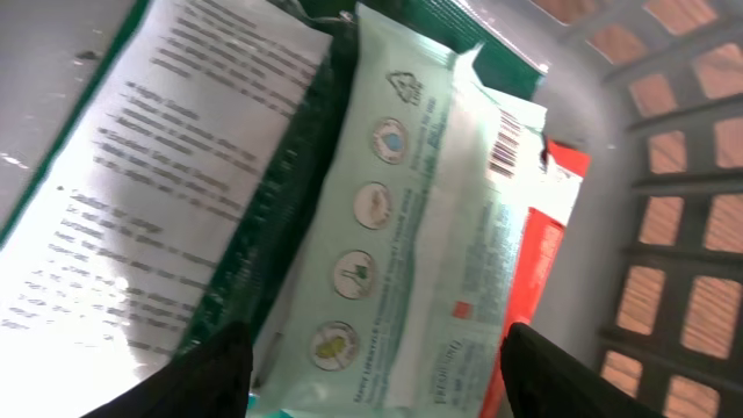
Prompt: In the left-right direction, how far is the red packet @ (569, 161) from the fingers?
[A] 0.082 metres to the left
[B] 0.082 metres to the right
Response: B

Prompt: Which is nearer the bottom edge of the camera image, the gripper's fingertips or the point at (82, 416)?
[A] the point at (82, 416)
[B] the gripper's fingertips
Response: A

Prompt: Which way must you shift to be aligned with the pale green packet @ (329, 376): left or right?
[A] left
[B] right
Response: A

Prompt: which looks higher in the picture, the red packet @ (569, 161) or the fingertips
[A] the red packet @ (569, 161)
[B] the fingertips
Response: A

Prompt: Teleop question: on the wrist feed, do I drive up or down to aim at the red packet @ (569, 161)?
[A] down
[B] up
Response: B

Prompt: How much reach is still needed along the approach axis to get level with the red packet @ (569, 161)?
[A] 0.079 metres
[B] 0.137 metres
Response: A

